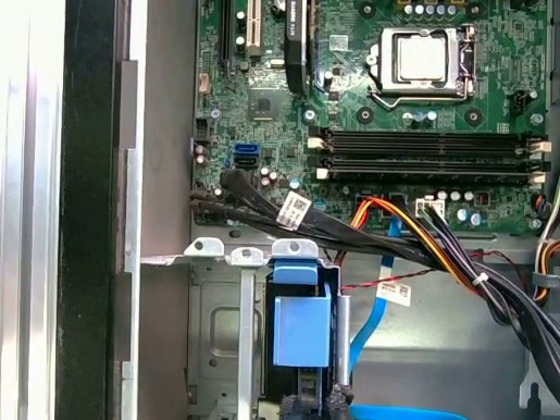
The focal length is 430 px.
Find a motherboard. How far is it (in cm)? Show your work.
Location: (346, 91)
Edges: (196, 107), (545, 107)
Size in the image = 545 - 196 = 349 px
Physical size ≈ 24.2 cm
Distance from the camera = focal length × physical size / size in the image = 430 × 24.2 / 349 = 29.8 cm
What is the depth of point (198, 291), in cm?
31.7
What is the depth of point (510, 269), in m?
0.303
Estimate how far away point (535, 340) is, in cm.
21.4
